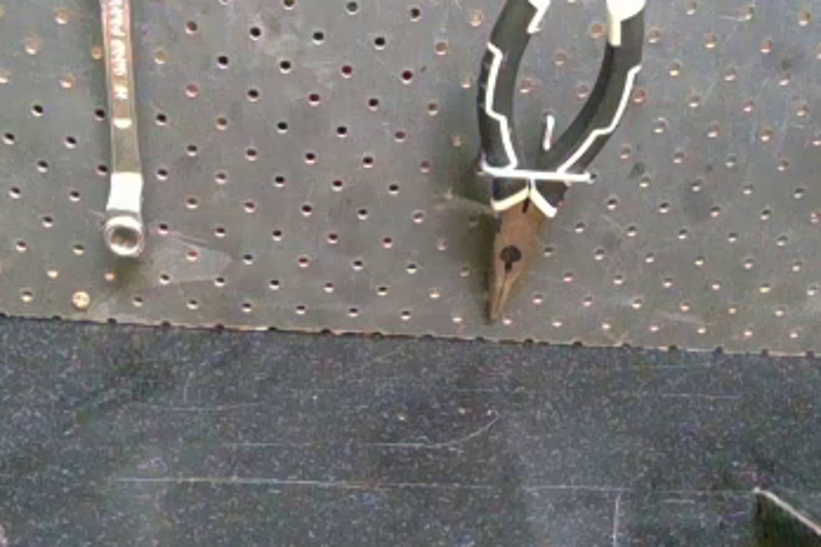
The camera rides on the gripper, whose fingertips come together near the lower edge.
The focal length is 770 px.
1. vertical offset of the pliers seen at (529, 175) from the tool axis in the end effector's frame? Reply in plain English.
For the arm to point straight at the pliers seen at (529, 175), its up/down shift in the end effector's frame is 0.033 m down.
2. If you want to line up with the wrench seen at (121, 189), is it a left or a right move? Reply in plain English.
With respect to the fingers, the wrench seen at (121, 189) is located on the left.
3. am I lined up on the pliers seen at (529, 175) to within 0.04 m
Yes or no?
No.
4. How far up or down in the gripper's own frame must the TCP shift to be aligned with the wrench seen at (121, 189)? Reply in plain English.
The gripper's vertical error to the wrench seen at (121, 189), expressed in its own frame, is 0.046 m down.
